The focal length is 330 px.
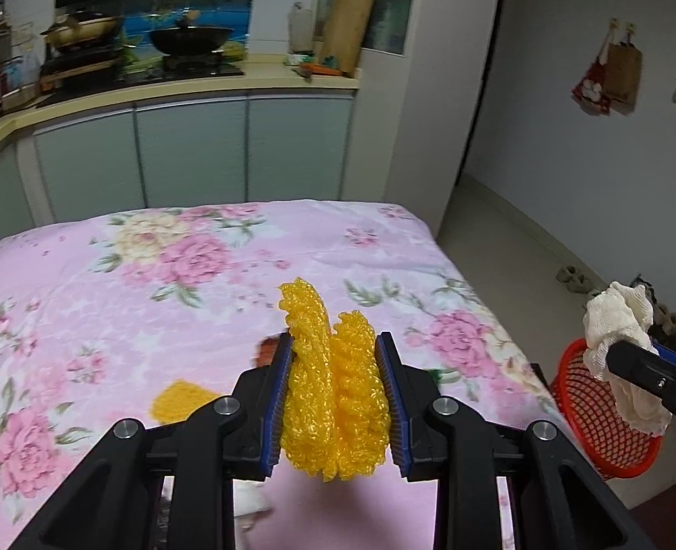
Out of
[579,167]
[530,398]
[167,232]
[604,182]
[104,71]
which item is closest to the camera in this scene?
[530,398]

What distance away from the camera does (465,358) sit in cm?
29.3

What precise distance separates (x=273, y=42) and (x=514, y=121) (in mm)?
1605

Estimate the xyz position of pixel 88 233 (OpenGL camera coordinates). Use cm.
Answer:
(-31.7, 5.0, -33.7)

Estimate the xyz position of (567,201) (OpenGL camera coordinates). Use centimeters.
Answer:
(142.5, 44.0, -167.6)

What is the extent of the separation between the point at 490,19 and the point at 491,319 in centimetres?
100.2

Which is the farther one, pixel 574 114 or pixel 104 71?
pixel 574 114

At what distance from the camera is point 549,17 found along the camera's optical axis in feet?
4.179

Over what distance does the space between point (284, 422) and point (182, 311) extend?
9.54 inches

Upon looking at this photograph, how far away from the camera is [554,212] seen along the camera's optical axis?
1785 millimetres

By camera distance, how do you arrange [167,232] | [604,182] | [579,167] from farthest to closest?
[579,167] > [604,182] > [167,232]

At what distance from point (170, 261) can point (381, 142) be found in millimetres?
848

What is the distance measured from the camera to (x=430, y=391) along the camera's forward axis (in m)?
0.084

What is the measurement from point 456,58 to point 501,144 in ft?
4.781

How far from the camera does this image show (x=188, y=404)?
20.5 centimetres

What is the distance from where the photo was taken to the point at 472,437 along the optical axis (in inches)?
2.46

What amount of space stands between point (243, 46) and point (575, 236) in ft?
6.949

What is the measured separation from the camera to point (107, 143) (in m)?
0.783

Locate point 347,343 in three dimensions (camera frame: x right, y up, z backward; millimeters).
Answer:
(3, -24, -116)

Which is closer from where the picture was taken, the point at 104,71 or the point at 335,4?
the point at 104,71

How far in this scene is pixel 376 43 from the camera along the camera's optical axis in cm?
89.5

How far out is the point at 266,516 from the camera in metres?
0.174

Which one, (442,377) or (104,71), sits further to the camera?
(104,71)
